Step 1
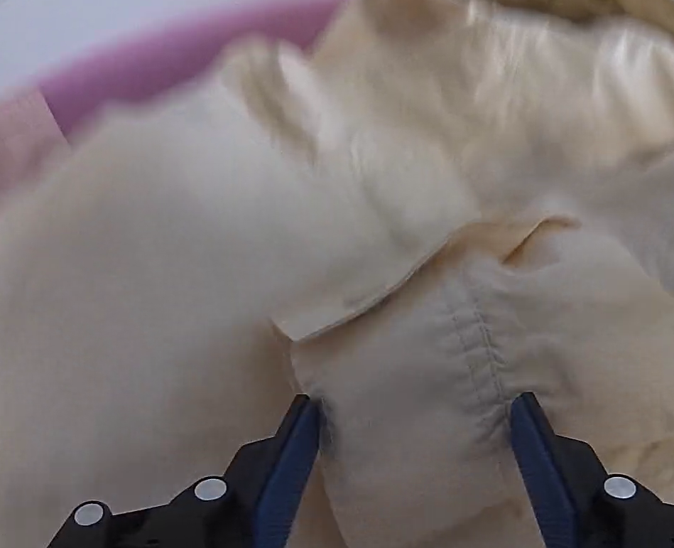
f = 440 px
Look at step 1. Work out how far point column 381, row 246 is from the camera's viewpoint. 19.8 cm
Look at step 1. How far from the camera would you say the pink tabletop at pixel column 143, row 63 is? 23.5 cm
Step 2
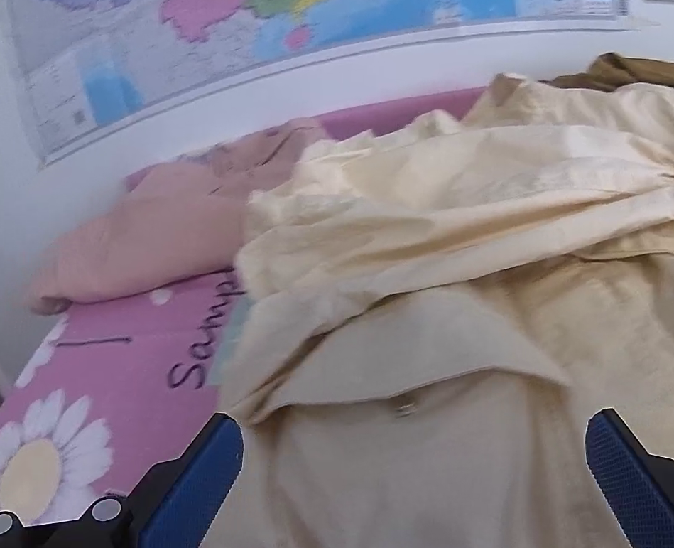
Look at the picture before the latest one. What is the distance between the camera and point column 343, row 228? 20.0 cm
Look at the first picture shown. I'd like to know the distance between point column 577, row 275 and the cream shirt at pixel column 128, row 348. 16.9 cm
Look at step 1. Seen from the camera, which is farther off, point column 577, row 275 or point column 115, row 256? Point column 115, row 256
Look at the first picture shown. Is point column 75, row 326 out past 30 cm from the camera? No
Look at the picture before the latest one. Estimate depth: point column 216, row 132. 20.1 cm
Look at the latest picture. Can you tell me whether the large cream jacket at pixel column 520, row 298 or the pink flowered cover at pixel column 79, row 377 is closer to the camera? The large cream jacket
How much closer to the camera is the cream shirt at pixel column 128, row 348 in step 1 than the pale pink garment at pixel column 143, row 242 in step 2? 25.3 cm
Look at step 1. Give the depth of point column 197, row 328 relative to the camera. 16.5 cm
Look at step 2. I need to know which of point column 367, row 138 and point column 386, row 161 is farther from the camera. Point column 367, row 138
